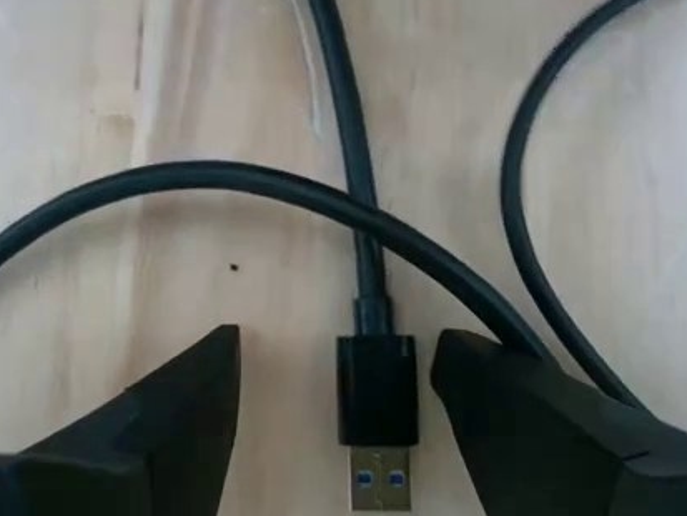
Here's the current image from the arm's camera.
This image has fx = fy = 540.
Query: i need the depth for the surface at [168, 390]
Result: 7.3 centimeters or so.
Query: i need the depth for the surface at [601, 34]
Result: 12.7 centimeters or so.
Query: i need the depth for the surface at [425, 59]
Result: 12.7 centimeters or so.
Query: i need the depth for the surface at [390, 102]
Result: 12.5 centimeters or so.
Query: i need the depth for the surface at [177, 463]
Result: 6.2 centimeters or so.
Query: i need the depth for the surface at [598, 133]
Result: 12.3 centimeters or so.
